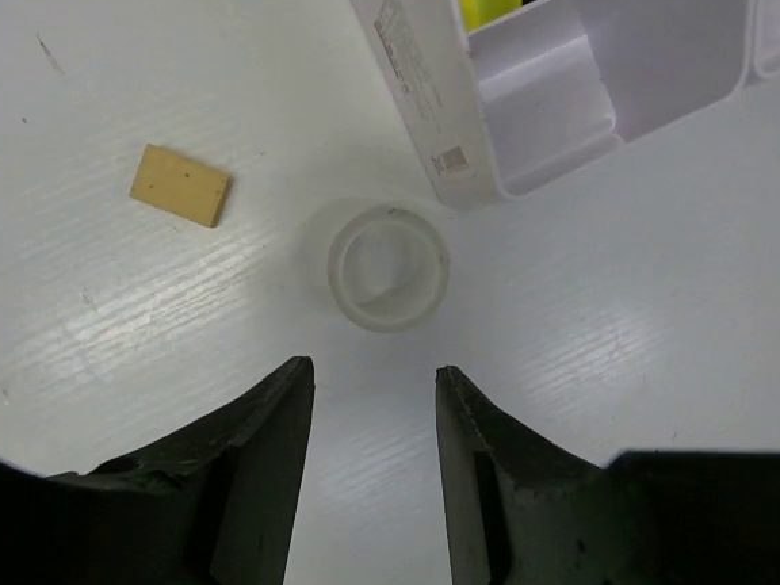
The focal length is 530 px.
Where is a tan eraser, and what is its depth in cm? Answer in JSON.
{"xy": [180, 184], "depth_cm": 20.4}
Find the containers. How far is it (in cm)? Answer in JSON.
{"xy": [413, 64], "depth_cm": 18.0}
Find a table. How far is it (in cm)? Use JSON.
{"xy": [610, 348], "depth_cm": 25.7}
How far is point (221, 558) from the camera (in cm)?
7.4
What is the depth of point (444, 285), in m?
0.237
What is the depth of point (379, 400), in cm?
24.1
